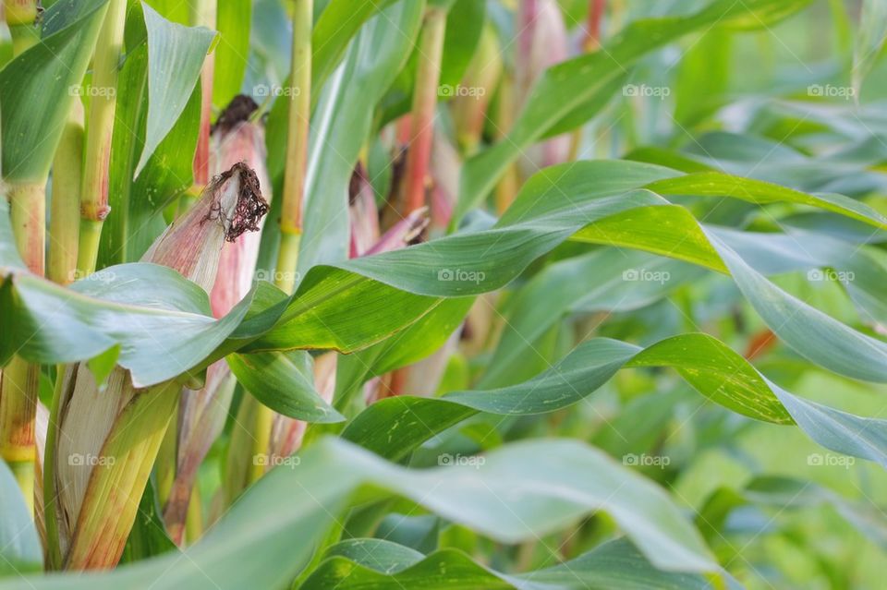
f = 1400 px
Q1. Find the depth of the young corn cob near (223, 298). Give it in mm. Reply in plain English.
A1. It's 865 millimeters away.

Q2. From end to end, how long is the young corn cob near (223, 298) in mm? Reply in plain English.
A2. That's around 286 millimeters.

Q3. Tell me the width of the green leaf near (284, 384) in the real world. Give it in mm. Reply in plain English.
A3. Approximately 35 millimeters.

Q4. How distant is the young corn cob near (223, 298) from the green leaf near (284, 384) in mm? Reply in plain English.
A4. Approximately 117 millimeters.

